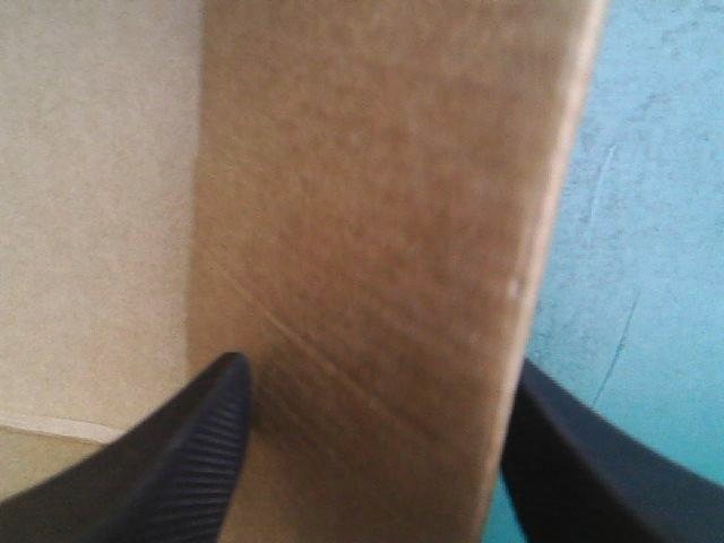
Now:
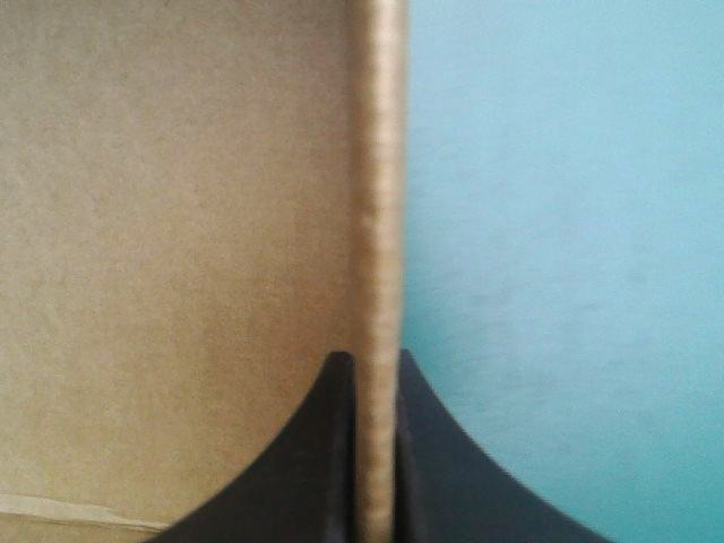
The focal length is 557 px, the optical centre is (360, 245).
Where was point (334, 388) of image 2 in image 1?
on the gripper
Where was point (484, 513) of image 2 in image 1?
on the gripper
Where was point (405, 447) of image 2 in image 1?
on the gripper
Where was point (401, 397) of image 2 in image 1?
on the gripper
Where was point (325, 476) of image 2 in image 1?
on the gripper
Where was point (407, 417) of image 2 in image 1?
on the gripper
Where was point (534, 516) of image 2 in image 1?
on the gripper
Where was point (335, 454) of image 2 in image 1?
on the gripper
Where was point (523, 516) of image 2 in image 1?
on the gripper
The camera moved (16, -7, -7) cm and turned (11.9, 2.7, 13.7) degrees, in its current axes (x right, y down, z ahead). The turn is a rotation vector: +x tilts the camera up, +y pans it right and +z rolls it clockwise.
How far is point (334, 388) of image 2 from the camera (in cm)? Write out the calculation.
Match in image 1: it moves with the camera, so can't triangulate
Depth by eye ≈ 10.0 cm
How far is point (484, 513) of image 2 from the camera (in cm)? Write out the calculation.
Match in image 1: it moves with the camera, so can't triangulate
Depth by eye ≈ 6.5 cm
